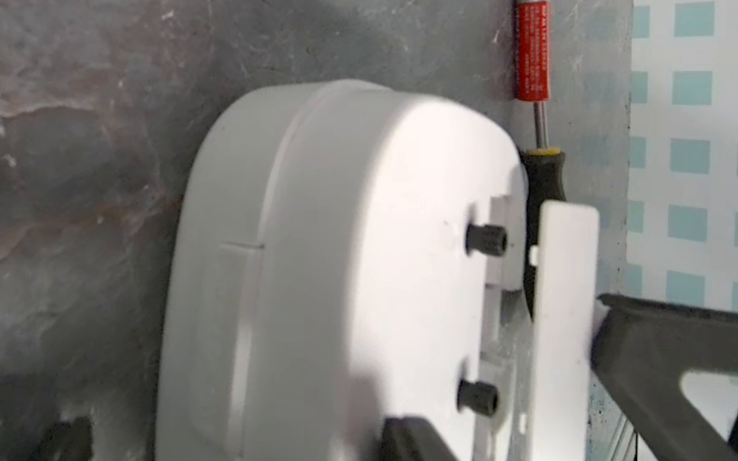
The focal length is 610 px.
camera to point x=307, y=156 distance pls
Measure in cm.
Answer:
About 10.4 centimetres.
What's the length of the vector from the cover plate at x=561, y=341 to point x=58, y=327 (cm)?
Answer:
About 12.2 centimetres.
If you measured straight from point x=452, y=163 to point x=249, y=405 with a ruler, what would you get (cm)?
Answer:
About 5.6 centimetres.
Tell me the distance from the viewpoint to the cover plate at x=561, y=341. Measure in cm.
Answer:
About 17.1 centimetres.
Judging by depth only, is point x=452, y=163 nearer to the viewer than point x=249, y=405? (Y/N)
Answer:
N.
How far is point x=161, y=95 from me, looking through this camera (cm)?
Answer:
About 10.4 centimetres.
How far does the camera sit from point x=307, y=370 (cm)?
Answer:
About 9.8 centimetres.
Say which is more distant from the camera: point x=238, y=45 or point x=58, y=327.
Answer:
Point x=238, y=45.
